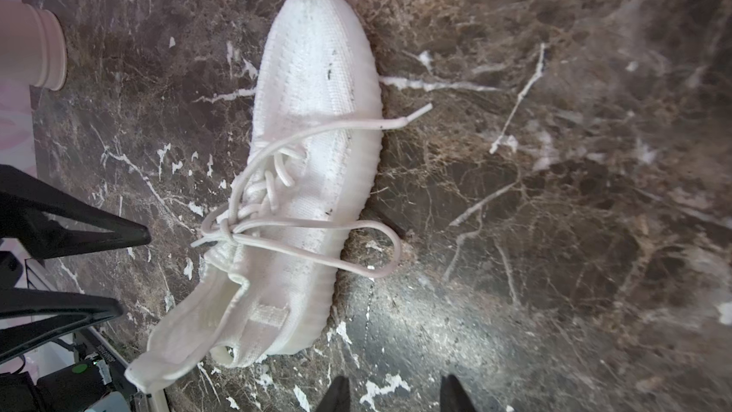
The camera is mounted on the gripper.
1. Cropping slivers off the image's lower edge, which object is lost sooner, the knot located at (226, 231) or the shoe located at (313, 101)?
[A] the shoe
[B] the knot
B
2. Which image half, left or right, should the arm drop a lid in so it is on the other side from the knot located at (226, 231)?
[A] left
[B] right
B
